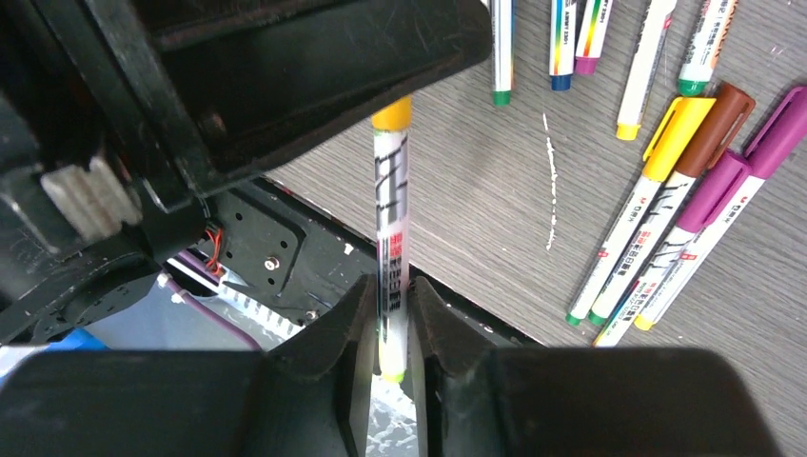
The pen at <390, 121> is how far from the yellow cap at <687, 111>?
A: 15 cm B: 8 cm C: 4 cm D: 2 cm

A

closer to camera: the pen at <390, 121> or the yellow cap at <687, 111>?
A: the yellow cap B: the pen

B

